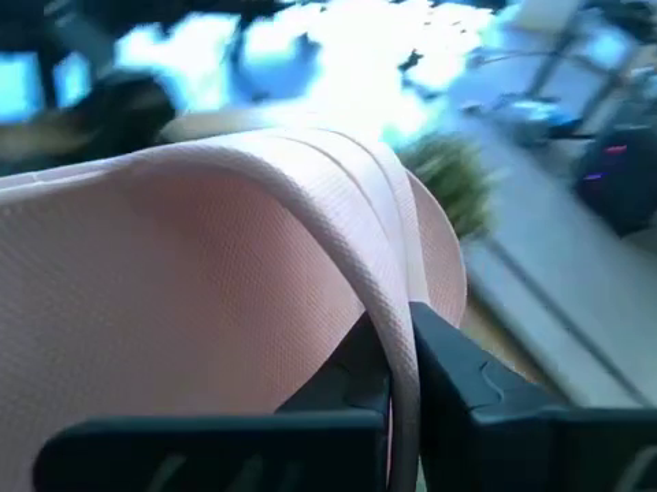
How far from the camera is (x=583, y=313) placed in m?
2.088

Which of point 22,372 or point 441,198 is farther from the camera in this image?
point 441,198

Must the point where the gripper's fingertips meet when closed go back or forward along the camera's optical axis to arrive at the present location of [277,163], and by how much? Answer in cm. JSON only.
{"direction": "back", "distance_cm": 3.0}

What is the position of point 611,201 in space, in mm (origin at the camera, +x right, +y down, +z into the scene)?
(1813, -285, 2708)

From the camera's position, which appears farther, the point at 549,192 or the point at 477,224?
the point at 549,192

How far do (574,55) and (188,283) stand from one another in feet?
12.498

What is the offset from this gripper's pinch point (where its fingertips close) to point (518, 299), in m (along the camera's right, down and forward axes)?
(0.882, 0.238, 1.932)

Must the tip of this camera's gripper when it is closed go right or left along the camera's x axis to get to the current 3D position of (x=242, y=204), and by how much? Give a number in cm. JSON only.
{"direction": "left", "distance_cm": 4.2}

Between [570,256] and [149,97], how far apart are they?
2.404m

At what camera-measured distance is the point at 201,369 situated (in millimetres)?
141

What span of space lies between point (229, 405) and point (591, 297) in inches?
97.86

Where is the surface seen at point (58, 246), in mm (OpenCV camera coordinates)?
(-68, 0, 116)

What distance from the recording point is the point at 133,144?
0.608 metres

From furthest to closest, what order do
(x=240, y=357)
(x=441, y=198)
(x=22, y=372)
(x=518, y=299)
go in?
1. (x=518, y=299)
2. (x=441, y=198)
3. (x=240, y=357)
4. (x=22, y=372)

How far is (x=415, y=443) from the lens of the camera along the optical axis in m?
0.075

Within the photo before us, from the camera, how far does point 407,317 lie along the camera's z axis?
81mm

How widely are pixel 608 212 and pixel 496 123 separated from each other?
1.029 metres

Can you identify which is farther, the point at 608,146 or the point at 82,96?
the point at 608,146

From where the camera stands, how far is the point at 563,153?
3.202 m

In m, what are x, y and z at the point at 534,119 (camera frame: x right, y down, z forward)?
(1.494, -0.916, 3.107)

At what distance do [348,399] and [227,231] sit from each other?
82 millimetres

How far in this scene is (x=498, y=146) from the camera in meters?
3.006

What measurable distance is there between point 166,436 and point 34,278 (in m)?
0.102

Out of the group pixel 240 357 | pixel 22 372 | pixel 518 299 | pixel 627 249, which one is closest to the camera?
pixel 22 372

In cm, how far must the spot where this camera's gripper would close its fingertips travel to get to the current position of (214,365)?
6.6

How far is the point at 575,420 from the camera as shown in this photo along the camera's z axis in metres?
0.034

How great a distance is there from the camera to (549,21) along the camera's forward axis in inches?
136.74
